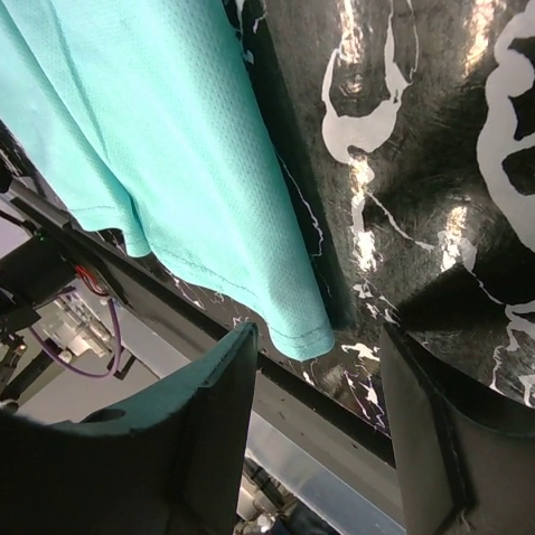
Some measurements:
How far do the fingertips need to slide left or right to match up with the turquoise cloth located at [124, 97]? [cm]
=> About 6.7 cm left.
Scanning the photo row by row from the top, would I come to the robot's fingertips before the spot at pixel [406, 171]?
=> Nope.
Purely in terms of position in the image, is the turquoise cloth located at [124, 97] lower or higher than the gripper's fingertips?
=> The turquoise cloth located at [124, 97] is higher in the image.
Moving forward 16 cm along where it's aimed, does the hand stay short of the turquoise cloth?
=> Nope
